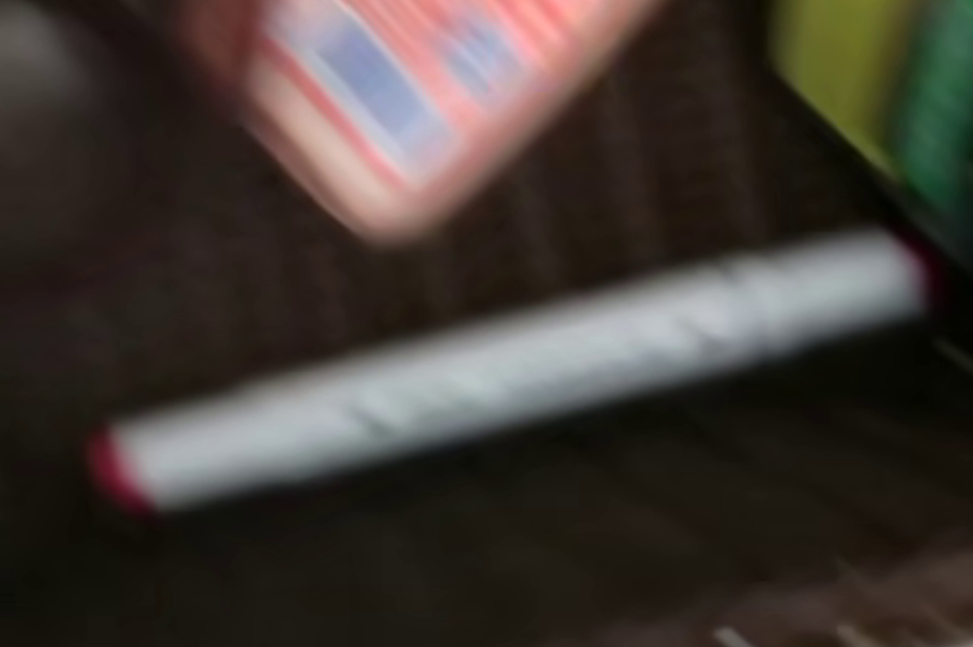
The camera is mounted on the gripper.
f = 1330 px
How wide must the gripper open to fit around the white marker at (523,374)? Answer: 2.2 cm
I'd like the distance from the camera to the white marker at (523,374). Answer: 25.0 cm
